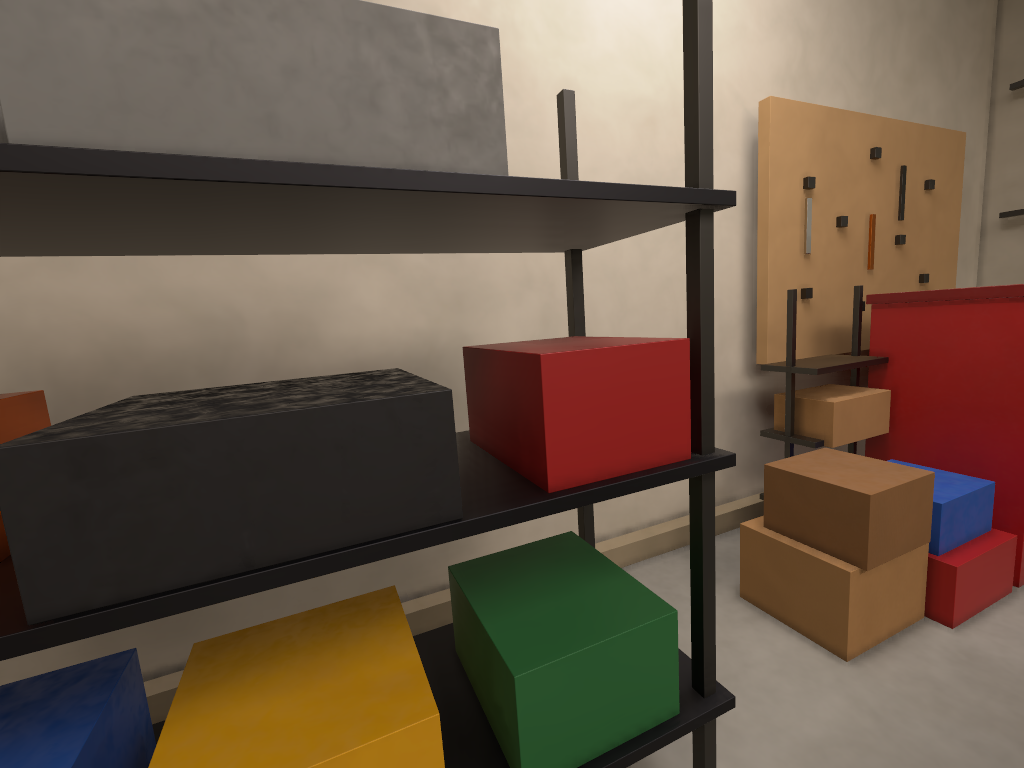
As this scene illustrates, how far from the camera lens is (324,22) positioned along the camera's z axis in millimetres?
610

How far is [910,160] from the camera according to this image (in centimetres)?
290.5

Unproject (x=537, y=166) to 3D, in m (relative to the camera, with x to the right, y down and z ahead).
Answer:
(0.115, -0.980, 2.060)

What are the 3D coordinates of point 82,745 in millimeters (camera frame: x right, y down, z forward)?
(-718, 604, 764)

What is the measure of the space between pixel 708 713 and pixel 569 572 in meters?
0.428

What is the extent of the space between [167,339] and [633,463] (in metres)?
1.602

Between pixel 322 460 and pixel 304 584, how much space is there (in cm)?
147.3

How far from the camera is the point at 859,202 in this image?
2.742 metres

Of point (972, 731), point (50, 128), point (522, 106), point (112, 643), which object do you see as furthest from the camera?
point (522, 106)

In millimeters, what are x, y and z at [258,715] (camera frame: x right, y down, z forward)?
(-457, 597, 824)

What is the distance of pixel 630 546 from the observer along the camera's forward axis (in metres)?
2.357

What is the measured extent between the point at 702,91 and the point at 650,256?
4.943 feet

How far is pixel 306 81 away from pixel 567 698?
1.142m

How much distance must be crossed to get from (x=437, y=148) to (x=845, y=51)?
3462 millimetres

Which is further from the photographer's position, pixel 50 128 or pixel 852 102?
pixel 852 102

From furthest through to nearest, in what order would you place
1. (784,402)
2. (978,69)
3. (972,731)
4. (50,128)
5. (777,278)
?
1. (978,69)
2. (777,278)
3. (784,402)
4. (972,731)
5. (50,128)

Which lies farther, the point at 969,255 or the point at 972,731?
the point at 969,255

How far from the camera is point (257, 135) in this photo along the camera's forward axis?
592mm

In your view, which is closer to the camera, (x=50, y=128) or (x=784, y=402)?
(x=50, y=128)

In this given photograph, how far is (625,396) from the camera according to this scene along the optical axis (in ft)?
2.937

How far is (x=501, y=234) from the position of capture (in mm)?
1065

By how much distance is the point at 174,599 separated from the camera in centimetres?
60.0

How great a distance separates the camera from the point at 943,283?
3208mm
